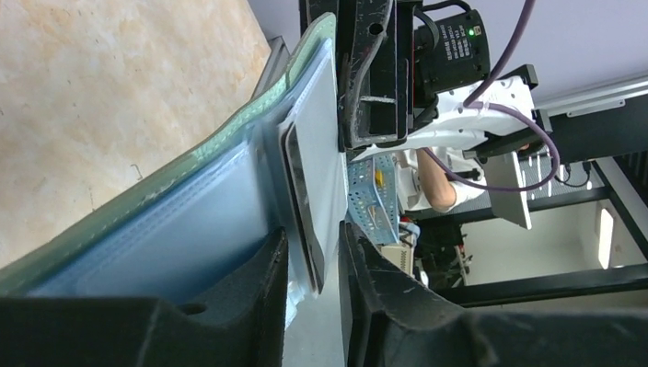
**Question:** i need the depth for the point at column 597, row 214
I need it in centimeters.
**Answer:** 427.5 centimeters

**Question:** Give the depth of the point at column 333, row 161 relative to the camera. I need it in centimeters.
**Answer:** 17.6 centimeters

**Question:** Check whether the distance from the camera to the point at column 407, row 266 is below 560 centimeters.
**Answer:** Yes

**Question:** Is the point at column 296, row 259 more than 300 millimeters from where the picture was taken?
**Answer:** No

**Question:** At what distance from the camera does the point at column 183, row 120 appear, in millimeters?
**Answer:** 417 millimeters

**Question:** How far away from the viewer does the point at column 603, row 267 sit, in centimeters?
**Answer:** 410.6 centimeters

